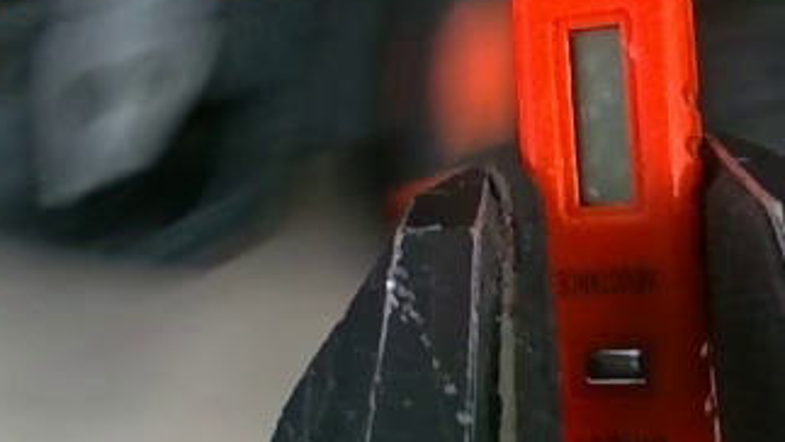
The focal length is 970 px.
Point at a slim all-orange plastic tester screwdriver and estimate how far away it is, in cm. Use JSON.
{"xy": [591, 42], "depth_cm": 9.5}
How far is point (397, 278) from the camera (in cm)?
7.1
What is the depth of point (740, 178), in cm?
8.4
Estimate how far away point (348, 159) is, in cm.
16.8
